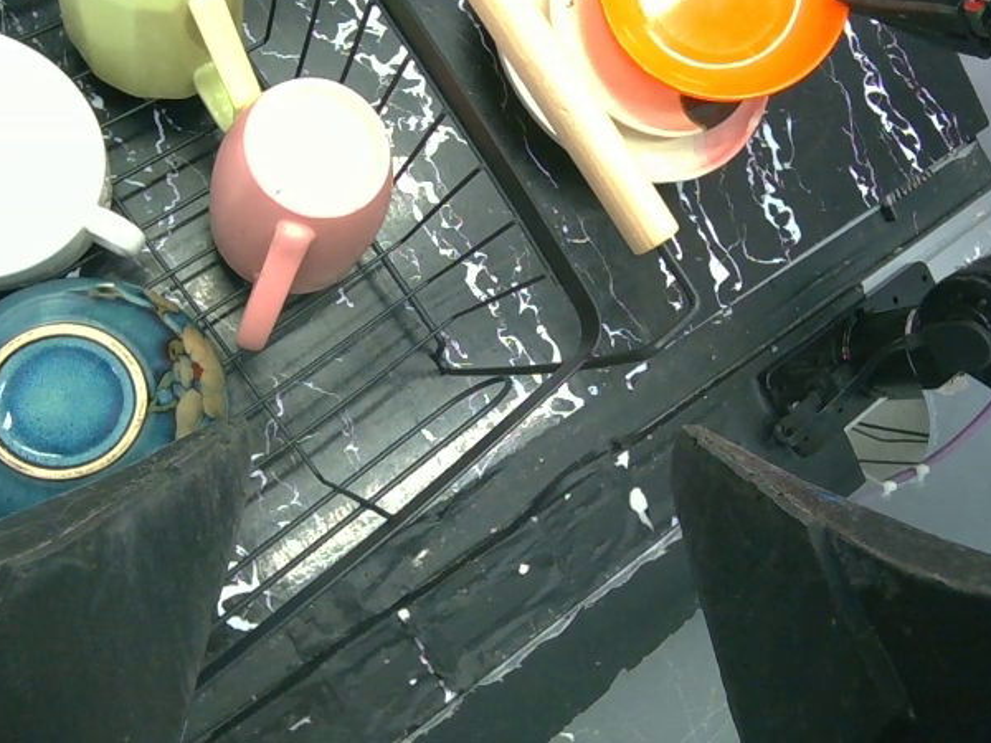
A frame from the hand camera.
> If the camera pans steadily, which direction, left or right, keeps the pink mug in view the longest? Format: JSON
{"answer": "left"}
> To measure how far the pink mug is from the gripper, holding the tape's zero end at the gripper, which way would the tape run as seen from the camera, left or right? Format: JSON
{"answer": "left"}
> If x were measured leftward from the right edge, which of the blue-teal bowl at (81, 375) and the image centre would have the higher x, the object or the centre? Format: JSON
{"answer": "the object"}
